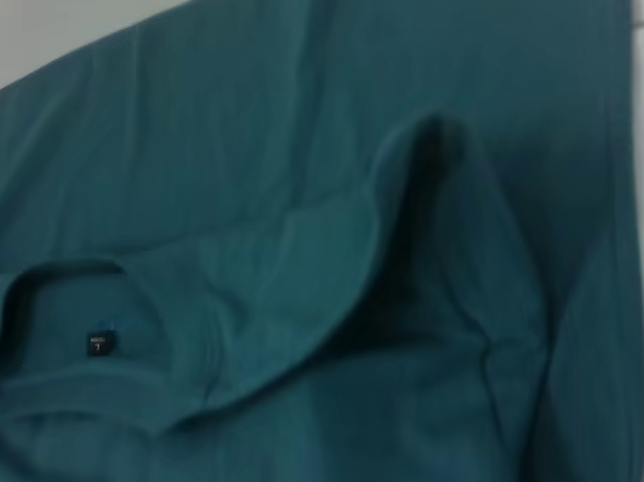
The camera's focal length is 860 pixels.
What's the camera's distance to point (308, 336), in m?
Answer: ~0.382 m
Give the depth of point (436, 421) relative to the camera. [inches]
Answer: ~13.2 in
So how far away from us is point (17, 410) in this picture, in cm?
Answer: ~48.2 cm
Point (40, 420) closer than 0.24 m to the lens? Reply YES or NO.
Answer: NO
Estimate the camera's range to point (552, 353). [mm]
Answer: ~330 mm
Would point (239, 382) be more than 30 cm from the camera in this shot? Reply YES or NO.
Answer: YES
